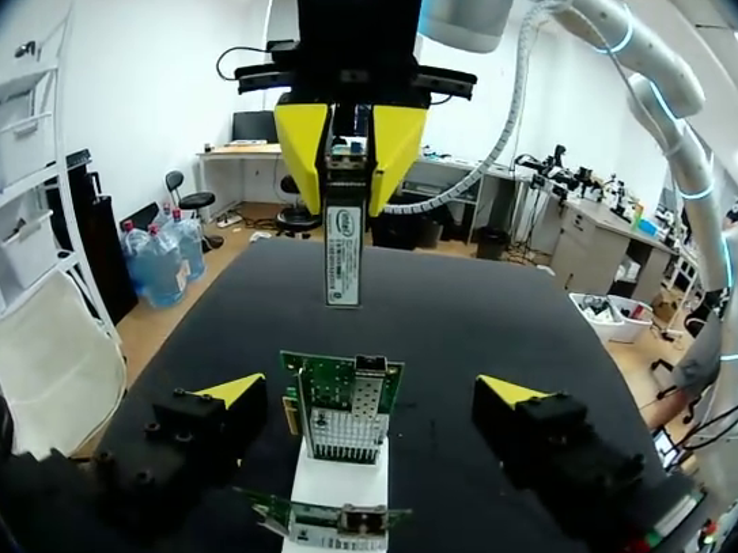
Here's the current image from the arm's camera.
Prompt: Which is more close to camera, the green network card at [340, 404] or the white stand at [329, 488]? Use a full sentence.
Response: Between the green network card at [340, 404] and the white stand at [329, 488], the one closer to the camera is the green network card.

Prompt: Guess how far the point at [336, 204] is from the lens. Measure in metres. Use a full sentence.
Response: The point at [336, 204] lies at roughly 0.113 m from the camera.

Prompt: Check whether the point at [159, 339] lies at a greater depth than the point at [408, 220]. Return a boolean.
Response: false

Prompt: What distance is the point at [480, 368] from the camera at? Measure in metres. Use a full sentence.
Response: The z-distance from the camera to the point at [480, 368] is 0.332 m.

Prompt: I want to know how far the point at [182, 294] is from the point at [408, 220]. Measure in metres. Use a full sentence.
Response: The estimated distance from the point at [408, 220] to the point at [182, 294] is 1.789 m.

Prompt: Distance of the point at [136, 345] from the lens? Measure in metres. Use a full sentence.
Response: The point at [136, 345] is at a depth of 1.139 m.

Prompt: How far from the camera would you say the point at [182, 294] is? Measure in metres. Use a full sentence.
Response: The point at [182, 294] is at a depth of 1.522 m.

